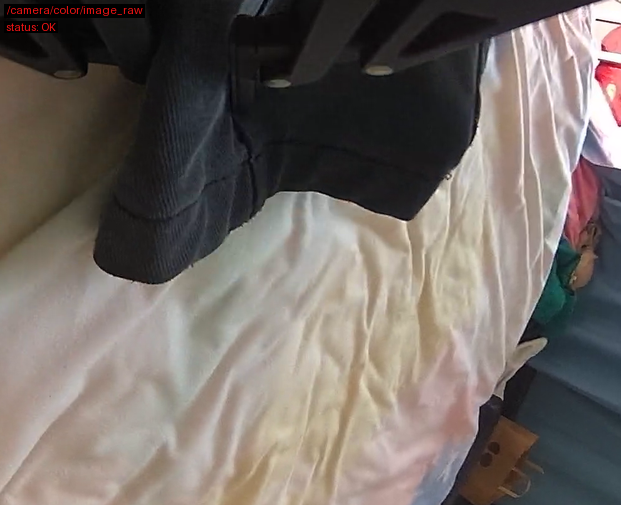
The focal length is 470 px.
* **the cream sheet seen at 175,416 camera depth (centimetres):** 19.3
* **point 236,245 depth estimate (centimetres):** 19.4
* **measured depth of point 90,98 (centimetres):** 11.5
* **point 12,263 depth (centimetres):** 11.3
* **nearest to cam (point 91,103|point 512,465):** point 91,103
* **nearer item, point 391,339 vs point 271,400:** point 271,400
